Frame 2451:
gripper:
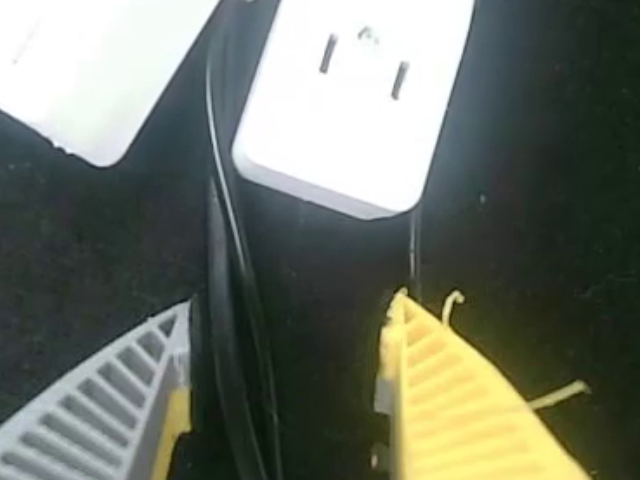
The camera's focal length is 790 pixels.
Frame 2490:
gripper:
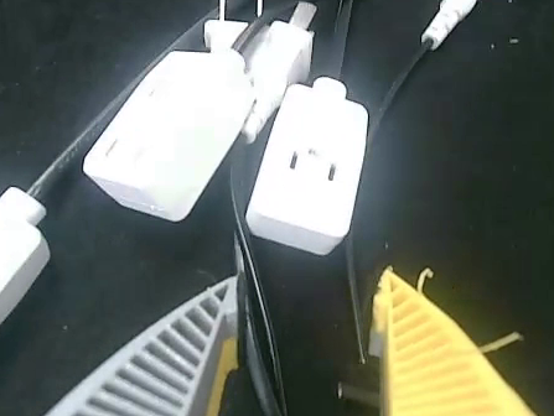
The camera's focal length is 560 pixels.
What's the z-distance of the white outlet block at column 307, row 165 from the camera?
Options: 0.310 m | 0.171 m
0.171 m
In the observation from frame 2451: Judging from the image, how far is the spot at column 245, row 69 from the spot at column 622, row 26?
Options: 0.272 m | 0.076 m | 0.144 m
0.076 m
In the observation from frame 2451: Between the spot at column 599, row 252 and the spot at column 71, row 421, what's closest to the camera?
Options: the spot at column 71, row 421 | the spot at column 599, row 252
the spot at column 71, row 421
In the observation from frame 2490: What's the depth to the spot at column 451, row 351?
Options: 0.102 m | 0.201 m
0.102 m
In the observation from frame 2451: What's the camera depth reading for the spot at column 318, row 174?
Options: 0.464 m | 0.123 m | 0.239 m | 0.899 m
0.123 m
